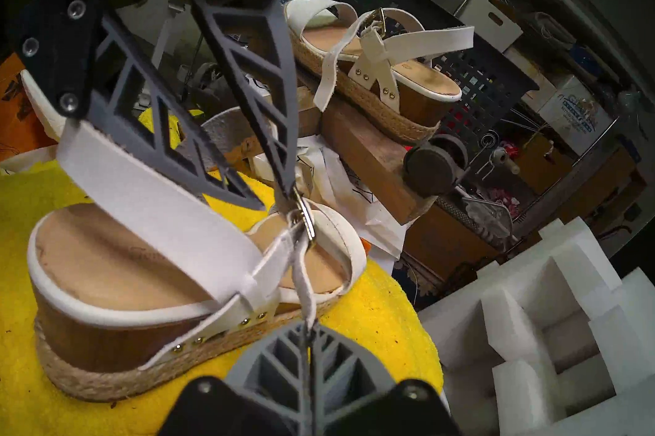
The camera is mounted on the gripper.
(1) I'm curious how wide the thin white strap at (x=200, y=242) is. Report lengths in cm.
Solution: 1.9 centimetres
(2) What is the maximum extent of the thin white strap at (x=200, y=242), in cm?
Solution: 7.6 centimetres
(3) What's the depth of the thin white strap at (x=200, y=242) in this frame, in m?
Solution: 0.091 metres
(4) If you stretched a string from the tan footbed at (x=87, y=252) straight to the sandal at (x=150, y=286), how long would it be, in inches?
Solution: 0.9 inches
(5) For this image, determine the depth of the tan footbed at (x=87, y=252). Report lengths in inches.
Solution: 3.4 inches
